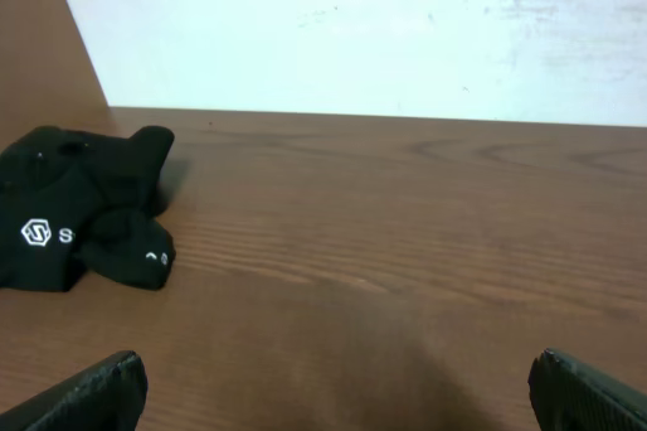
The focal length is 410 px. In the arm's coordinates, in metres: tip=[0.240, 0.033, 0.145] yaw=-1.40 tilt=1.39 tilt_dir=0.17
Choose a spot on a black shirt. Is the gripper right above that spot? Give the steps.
Black shirt: at (54, 214)
Where the gripper would land: below the picture
Offset right in the picture ≈ -0.244 m
Offset up in the picture ≈ 0.225 m
Picture right, in the arm's axes = (cos(yaw), sin(yaw)) = (cos(-1.40), sin(-1.40)) = (0.170, -0.985)
Picture up, in the arm's axes = (-sin(yaw), cos(yaw)) = (0.985, 0.170)
Move = offset right * picture right + offset up * picture up = -0.244 * (0.170, -0.985) + 0.225 * (0.985, 0.170) = (0.180, 0.279) m
Goal = tip + move = (0.240, 0.033) + (0.180, 0.279) = (0.420, 0.312) m
Distance to move = sqrt(0.180^2 + 0.279^2) = 0.332 m
Lined up (within 0.02 m)? 0.332 >= 0.02, so no
